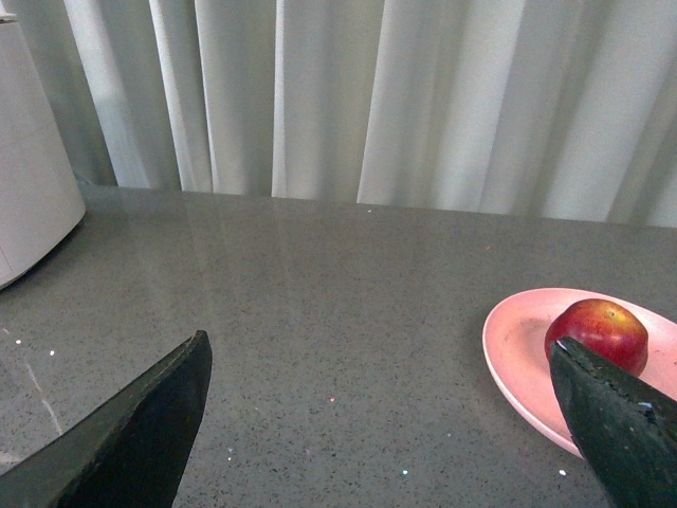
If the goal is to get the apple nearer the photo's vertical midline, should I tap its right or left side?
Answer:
Right.
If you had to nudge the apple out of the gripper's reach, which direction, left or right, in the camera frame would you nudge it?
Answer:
Right.
